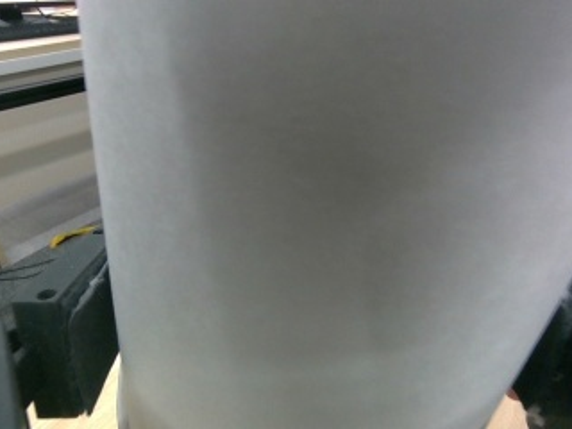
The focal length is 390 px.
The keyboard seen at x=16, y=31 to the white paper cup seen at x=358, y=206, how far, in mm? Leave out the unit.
1578

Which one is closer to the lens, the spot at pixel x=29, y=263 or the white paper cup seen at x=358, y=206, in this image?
white paper cup seen at x=358, y=206

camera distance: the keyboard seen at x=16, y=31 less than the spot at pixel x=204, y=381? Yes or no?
no

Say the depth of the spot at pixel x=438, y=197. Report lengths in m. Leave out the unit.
0.045

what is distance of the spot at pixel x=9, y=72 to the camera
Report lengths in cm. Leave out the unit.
107.9

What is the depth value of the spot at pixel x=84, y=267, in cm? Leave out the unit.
6.9

